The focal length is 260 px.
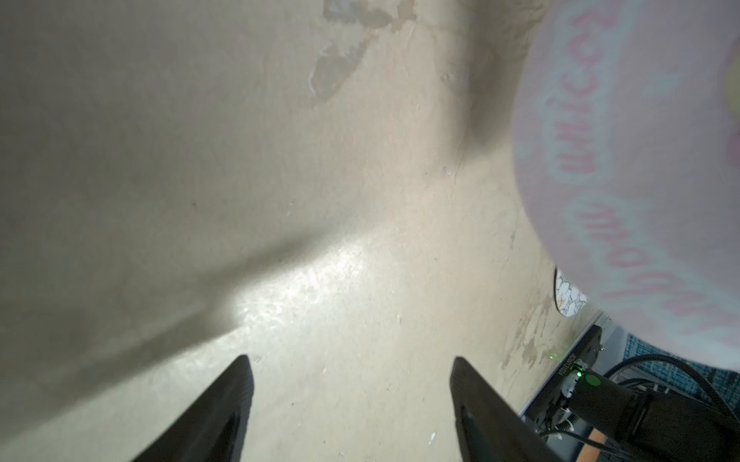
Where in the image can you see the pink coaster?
(640, 160)

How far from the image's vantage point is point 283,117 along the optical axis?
9.8cm

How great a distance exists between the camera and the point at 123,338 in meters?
0.09

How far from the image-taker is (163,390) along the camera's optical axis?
98 millimetres

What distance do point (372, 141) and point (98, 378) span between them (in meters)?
0.13

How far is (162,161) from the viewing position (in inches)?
3.25

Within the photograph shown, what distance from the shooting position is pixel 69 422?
8.5cm

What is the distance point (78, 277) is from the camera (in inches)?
3.09

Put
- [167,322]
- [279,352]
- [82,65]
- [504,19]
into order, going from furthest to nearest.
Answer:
[504,19] > [279,352] > [167,322] > [82,65]

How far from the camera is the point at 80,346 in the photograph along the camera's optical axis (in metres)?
0.08

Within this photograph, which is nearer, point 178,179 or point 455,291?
point 178,179

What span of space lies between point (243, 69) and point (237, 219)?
49mm

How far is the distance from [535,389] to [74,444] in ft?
1.34

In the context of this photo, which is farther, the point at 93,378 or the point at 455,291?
the point at 455,291

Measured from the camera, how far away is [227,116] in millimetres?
89

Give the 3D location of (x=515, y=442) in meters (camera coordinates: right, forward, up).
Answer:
(0.036, 0.060, -0.047)

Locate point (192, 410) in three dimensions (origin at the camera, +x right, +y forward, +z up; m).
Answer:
(-0.046, 0.069, -0.047)

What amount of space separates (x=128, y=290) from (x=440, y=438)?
0.24 meters
